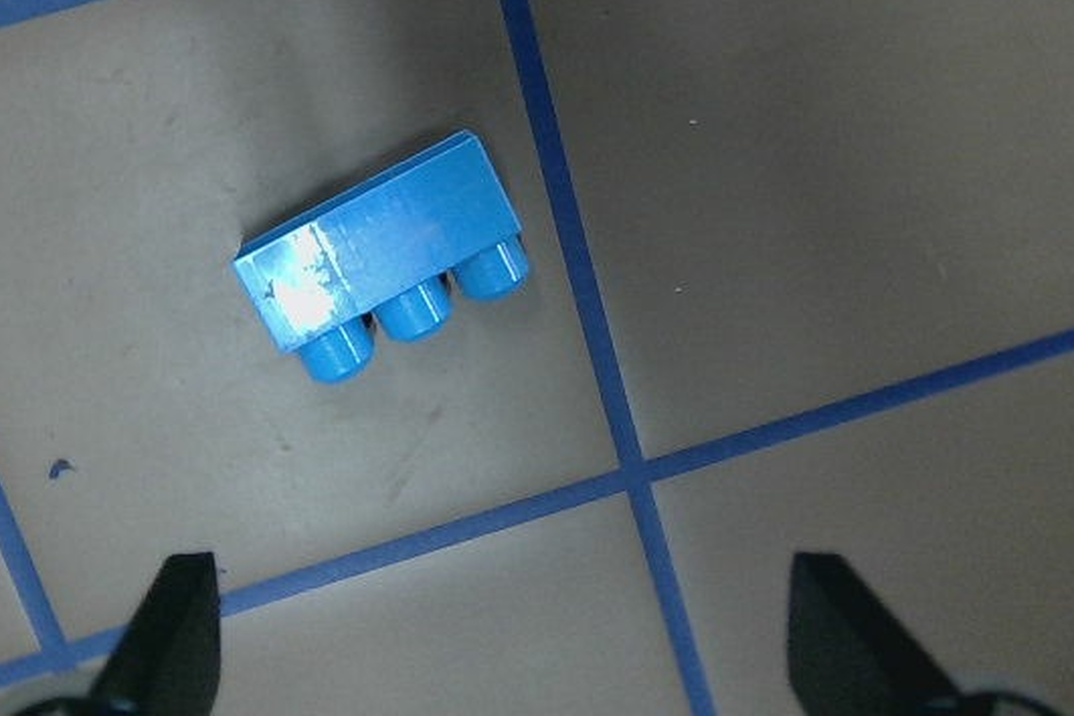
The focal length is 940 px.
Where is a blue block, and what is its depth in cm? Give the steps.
Pixel: (375, 249)
Endpoints: (267, 326), (507, 200)
Size in pixels = √((507 - 267)² + (326 - 200)²) = 271 px
Physical size ≈ 9.4 cm
Distance from the camera = focal length × physical size / size in pixels = 940 × 9.4 / 271 = 32.6 cm
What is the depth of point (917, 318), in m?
0.377
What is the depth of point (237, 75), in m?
0.339
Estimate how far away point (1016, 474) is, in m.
0.393
